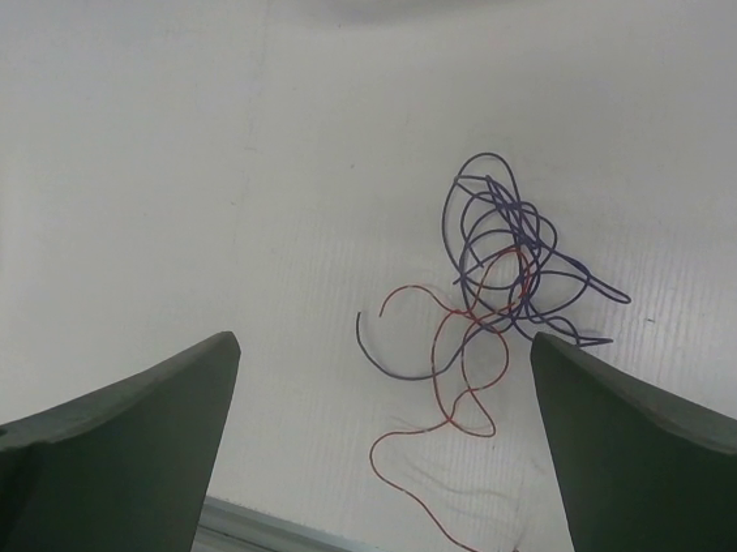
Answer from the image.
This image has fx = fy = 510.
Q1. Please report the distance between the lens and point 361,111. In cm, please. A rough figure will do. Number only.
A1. 36

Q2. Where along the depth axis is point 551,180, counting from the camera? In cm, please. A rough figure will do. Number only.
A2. 31

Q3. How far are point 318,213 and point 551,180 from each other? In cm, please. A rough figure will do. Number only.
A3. 16

